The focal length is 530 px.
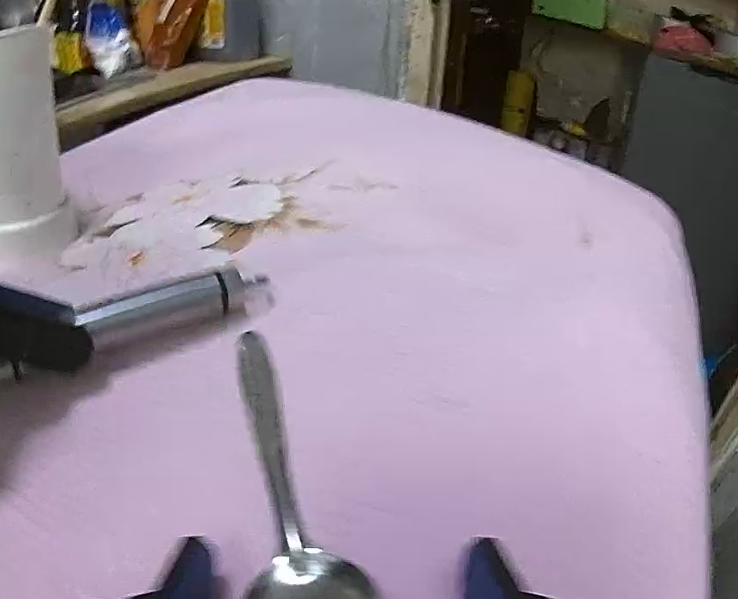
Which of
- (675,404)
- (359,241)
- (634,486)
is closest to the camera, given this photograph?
(634,486)

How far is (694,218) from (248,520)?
46.94 inches

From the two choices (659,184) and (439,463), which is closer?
(439,463)

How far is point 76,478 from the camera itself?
0.440 feet

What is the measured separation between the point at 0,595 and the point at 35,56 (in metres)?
0.247

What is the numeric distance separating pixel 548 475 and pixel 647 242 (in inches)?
8.99

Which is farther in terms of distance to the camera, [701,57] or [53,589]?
[701,57]

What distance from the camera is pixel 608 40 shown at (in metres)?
1.650

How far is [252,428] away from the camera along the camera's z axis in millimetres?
157

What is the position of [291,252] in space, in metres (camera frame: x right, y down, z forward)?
(-0.037, -0.023, 0.256)

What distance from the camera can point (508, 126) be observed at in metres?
1.673

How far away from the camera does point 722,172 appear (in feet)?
3.078

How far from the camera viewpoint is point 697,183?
0.977 metres

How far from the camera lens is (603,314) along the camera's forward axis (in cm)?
22.7

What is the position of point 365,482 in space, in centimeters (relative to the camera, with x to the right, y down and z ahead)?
(-0.1, 5.1, 14.2)

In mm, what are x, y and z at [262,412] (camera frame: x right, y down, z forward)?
(-33, 35, 162)

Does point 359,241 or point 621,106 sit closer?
point 359,241

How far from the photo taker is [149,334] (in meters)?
0.189

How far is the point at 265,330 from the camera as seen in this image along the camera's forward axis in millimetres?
200

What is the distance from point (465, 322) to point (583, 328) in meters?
0.053

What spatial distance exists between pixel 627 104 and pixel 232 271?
3.729 feet

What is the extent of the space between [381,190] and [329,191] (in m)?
0.032

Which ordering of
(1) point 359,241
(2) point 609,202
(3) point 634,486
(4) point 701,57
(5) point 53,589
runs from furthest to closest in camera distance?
(4) point 701,57 > (2) point 609,202 > (1) point 359,241 > (3) point 634,486 > (5) point 53,589
